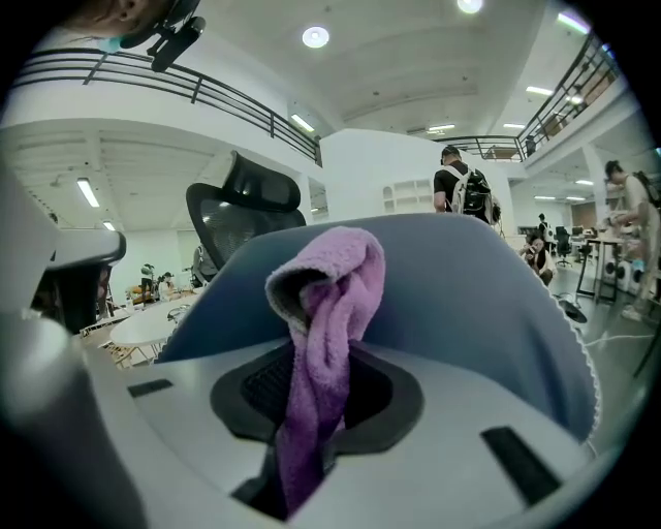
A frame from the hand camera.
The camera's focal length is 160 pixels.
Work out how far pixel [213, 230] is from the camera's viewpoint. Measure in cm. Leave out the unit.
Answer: 29.5
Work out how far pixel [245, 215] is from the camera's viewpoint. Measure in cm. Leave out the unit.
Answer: 40.5
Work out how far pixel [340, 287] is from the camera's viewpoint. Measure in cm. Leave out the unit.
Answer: 7.1
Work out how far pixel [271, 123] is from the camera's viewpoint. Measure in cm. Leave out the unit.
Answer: 206.0
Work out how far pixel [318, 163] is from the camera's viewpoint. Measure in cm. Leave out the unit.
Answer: 322.5
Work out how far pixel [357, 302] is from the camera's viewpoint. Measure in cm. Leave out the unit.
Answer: 6.8
